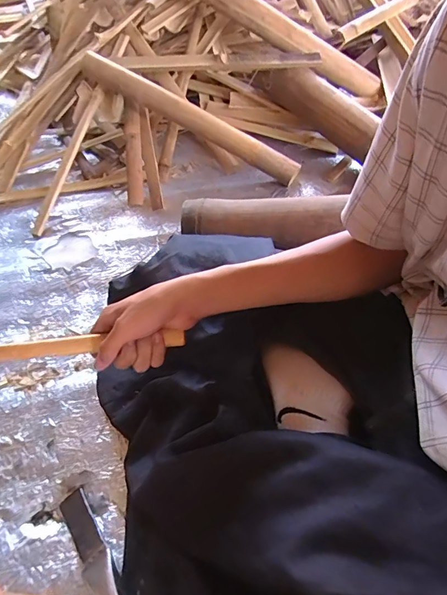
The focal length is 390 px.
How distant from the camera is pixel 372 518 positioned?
0.328 m

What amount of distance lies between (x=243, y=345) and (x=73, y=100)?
0.788 m

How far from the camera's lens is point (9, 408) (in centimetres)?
61.6

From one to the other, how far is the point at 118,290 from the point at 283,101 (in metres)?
0.608

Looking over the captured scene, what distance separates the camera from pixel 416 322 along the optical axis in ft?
1.328

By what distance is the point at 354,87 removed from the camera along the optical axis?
962 millimetres

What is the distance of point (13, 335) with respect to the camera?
27.63 inches

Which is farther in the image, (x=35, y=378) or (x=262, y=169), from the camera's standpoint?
(x=262, y=169)

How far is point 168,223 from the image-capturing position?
2.693 feet

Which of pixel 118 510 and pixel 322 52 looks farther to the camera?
pixel 322 52

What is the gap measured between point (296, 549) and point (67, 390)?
0.435 meters

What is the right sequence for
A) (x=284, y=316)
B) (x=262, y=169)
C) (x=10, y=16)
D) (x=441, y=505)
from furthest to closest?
(x=10, y=16) > (x=262, y=169) > (x=284, y=316) > (x=441, y=505)

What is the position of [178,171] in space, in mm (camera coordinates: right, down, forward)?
(-107, -306, 940)

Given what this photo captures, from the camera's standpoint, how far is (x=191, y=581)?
1.195 feet

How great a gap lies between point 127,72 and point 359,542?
3.055ft

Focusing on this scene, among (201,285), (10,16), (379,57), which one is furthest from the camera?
(10,16)

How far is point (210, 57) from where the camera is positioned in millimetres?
876

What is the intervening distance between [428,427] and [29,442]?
536 mm

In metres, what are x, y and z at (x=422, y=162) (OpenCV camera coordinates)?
(0.166, -0.112, 0.313)

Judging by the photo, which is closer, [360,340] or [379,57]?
[360,340]

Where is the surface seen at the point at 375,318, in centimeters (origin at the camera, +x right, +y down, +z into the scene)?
(19.4, 2.7, 48.6)

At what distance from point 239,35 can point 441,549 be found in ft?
3.761

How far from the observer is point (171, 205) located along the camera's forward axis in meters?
0.862
